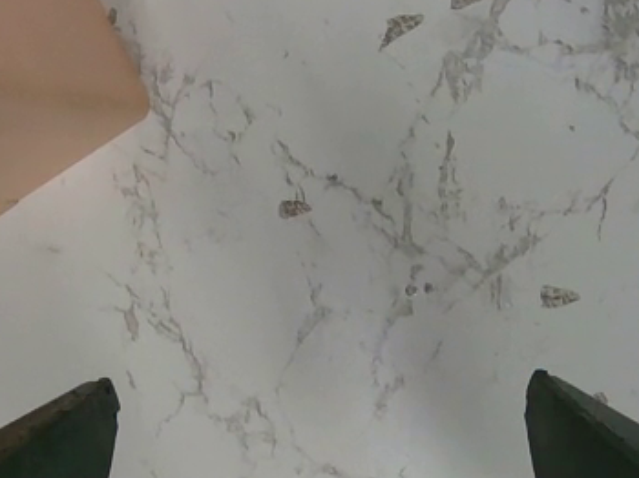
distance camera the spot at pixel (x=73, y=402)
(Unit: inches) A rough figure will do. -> 5
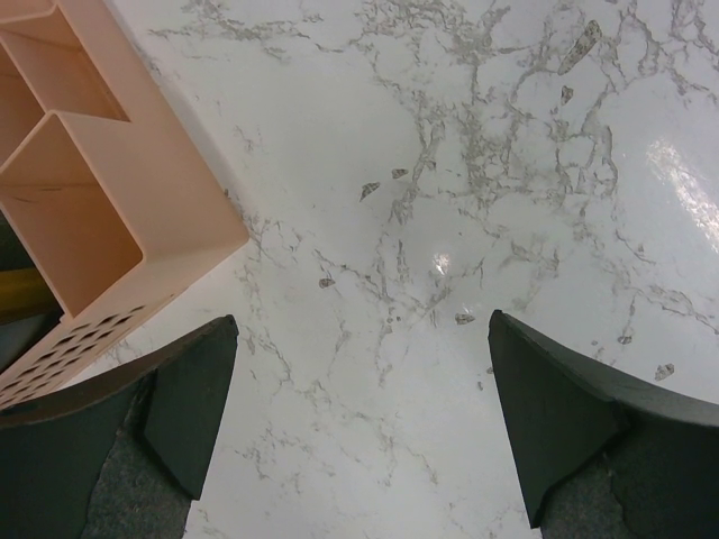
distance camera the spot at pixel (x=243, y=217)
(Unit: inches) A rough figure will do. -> 11
